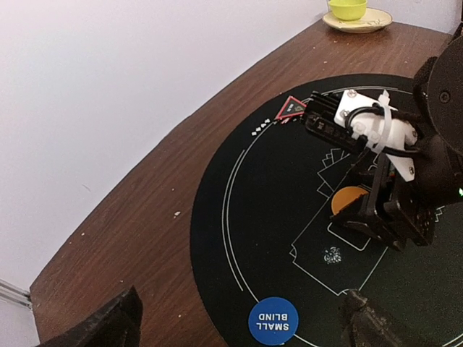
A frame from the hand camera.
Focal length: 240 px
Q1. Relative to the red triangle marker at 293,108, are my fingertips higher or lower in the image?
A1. The fingertips are lower in the image.

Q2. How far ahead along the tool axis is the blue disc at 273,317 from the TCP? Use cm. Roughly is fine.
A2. The fingertips would draw even with the blue disc at 273,317 after a forward move of 7 cm.

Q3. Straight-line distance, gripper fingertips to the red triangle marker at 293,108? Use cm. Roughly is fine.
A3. From the end effector fingertips to the red triangle marker at 293,108 it is 33 cm.

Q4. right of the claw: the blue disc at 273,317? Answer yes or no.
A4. yes

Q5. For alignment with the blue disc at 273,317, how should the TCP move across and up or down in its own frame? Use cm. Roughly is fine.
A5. The alignment correction needed for the blue disc at 273,317 in the gripper's own frame is 3 cm right and 12 cm down.

